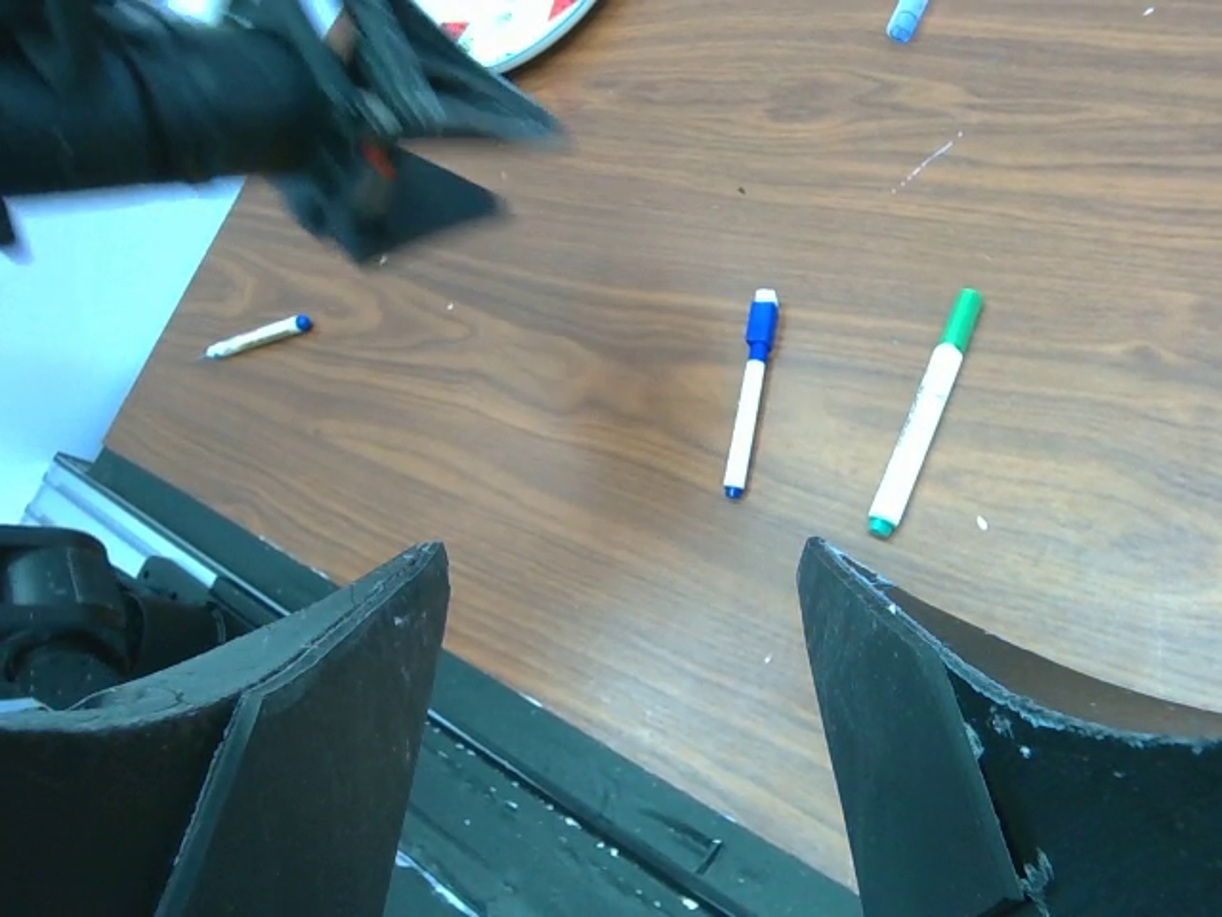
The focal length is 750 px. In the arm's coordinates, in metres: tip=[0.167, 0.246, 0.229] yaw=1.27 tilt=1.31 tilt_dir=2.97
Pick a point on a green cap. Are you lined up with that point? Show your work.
Green cap: pixel (965, 319)
Going straight down, the gripper lands at: (836, 687)
Error right in the image: about 0.079 m
Error up in the image: about 0.156 m
Image right, in the arm's axes = (cos(yaw), sin(yaw)) = (cos(1.27), sin(1.27)) = (0.296, 0.955)
Image up, in the arm's axes = (-sin(yaw), cos(yaw)) = (-0.955, 0.296)
Move = error right * image right + error up * image up = 0.079 * (0.296, 0.955) + 0.156 * (-0.955, 0.296) = (-0.126, 0.122) m
Target = tip + move = (0.167, 0.246) + (-0.126, 0.122) = (0.041, 0.368) m
Length of the move = sqrt((-0.126)^2 + 0.122^2) = 0.175 m
Lined up (within 0.02 m)? 0.175 >= 0.02, so no
